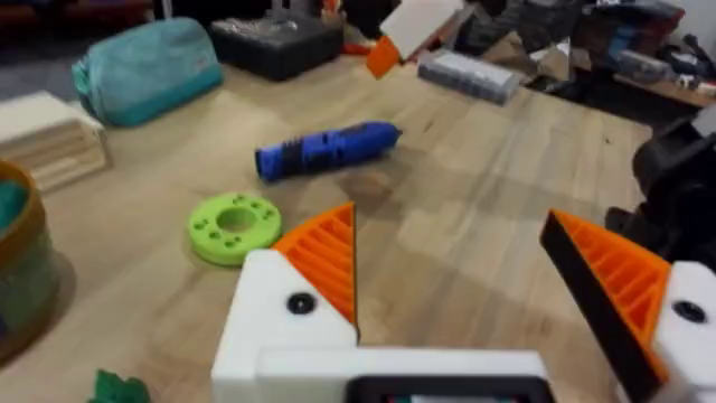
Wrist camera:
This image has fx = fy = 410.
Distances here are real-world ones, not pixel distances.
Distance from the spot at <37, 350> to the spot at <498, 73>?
~83.1cm

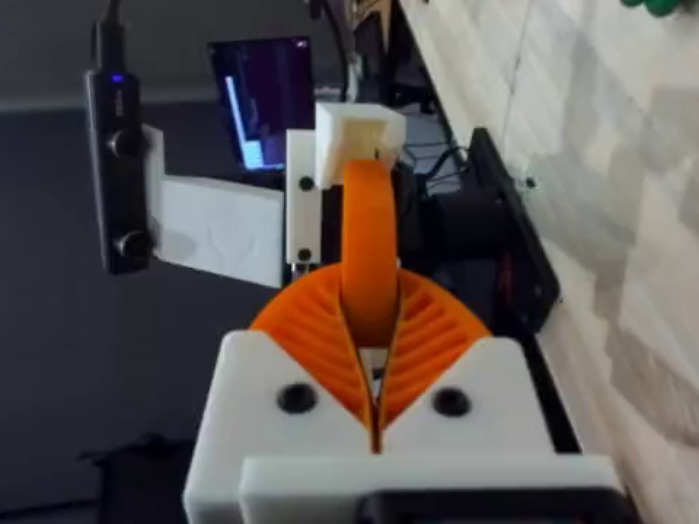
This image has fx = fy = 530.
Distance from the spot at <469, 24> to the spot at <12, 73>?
~350.0cm

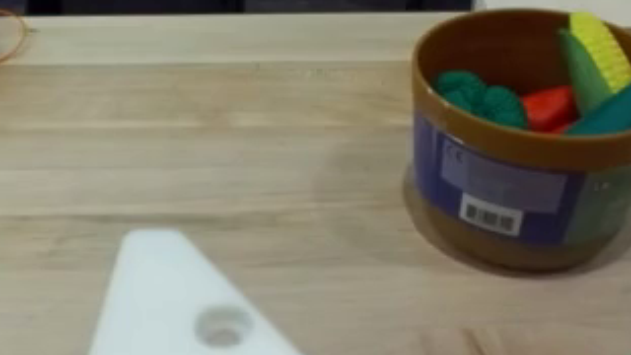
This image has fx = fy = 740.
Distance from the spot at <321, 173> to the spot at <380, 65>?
~14.7cm

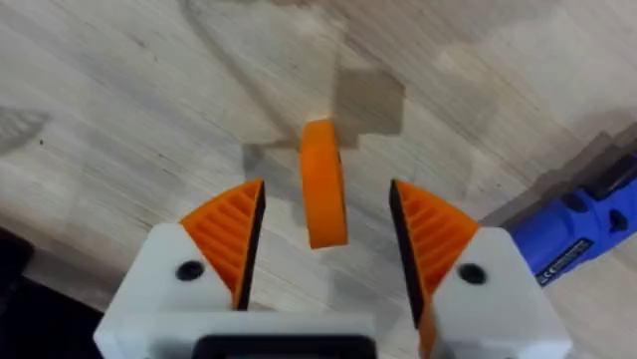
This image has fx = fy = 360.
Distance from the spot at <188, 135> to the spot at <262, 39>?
~8.4cm

